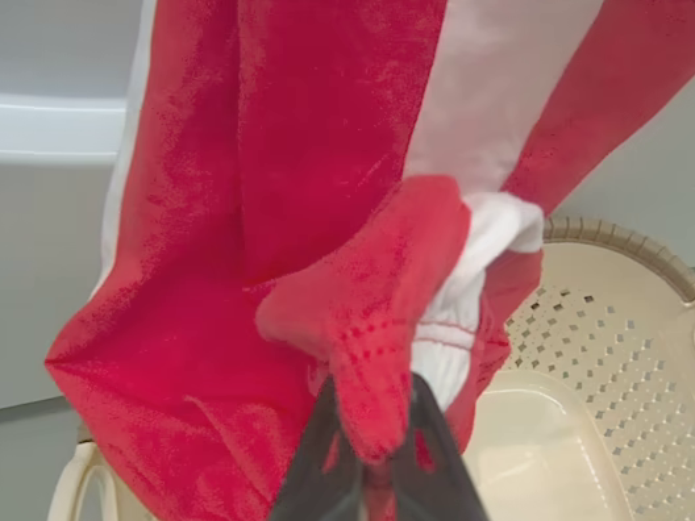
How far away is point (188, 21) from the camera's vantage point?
12.3 centimetres

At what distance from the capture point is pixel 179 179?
136 mm

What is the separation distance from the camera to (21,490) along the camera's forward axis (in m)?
0.36

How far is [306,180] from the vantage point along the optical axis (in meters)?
0.14

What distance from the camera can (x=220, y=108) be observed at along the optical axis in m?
0.13

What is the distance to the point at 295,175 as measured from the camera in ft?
0.44

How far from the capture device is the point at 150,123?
13.1cm

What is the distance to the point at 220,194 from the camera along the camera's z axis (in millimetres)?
141

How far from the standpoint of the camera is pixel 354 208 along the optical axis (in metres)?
0.14
